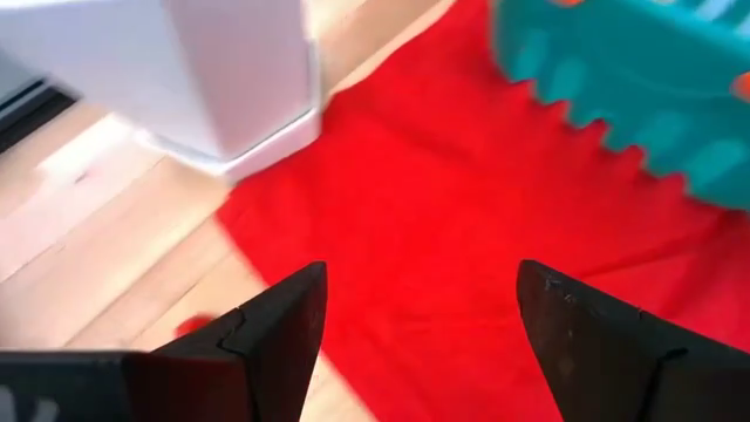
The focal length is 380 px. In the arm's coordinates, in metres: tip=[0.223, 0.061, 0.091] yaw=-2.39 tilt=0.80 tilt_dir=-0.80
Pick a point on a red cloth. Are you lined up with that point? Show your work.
Red cloth: at (447, 185)
Where the gripper would land if lowered vertically: (404, 335)
Error right in the image ≈ 0.029 m
Error up in the image ≈ 0.087 m
Image right, in the arm's axes = (cos(yaw), sin(yaw)) = (cos(-2.39), sin(-2.39)) = (-0.731, -0.683)
Image up, in the arm's axes = (-sin(yaw), cos(yaw)) = (0.683, -0.731)
Move = error right × image right + error up × image up = 0.029 × (-0.731, -0.683) + 0.087 × (0.683, -0.731) = (0.038, -0.083) m
Goal = tip + move = (0.223, 0.061) + (0.038, -0.083) = (0.261, -0.022) m
Length of the move = √(0.038² + (-0.083)²) = 0.091 m
Lined up (within 0.02 m)? 0.091 ≥ 0.02, so no
